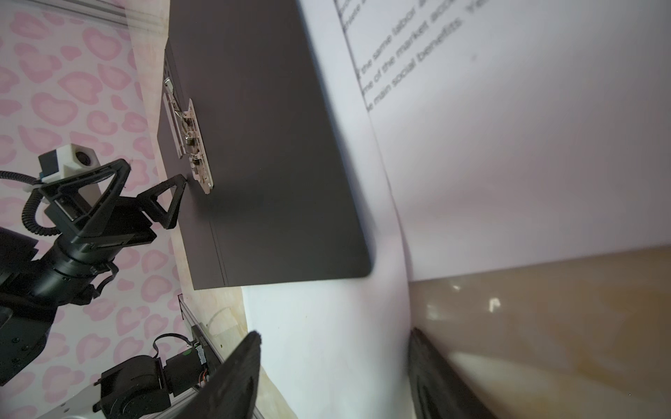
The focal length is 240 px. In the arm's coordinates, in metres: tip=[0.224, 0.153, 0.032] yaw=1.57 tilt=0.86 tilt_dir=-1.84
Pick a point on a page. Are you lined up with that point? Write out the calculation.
Page: at (516, 96)
Going straight down, the gripper lands at: (367, 317)
Offset right in the image: about 0.042 m
Offset up in the image: about 0.084 m
Image right, in the arm's axes = (cos(yaw), sin(yaw)) = (cos(1.57), sin(1.57)) = (0.001, 1.000)
Image up, in the arm's axes = (-sin(yaw), cos(yaw)) = (-1.000, 0.001)
Move = offset right * image right + offset up * image up = 0.042 * (0.001, 1.000) + 0.084 * (-1.000, 0.001) = (-0.084, 0.042) m
Goal = tip + move = (0.224, 0.153) + (-0.084, 0.042) = (0.140, 0.195) m
Distance to move = sqrt((-0.084)^2 + 0.042^2) = 0.094 m
Lined up (within 0.02 m)? 0.094 >= 0.02, so no
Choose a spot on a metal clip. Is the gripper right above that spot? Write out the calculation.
Metal clip: at (185, 128)
Going straight down, the gripper lands at: (367, 317)
Offset right in the image: about -0.268 m
Offset up in the image: about 0.088 m
Image right, in the arm's axes = (cos(yaw), sin(yaw)) = (cos(1.57), sin(1.57)) = (0.001, 1.000)
Image up, in the arm's axes = (-sin(yaw), cos(yaw)) = (-1.000, 0.001)
Move = offset right * image right + offset up * image up = -0.268 * (0.001, 1.000) + 0.088 * (-1.000, 0.001) = (-0.088, -0.268) m
Goal = tip + move = (0.224, 0.153) + (-0.088, -0.268) = (0.136, -0.115) m
Distance to move = sqrt((-0.088)^2 + (-0.268)^2) = 0.282 m
Lined up (within 0.02 m)? 0.282 >= 0.02, so no
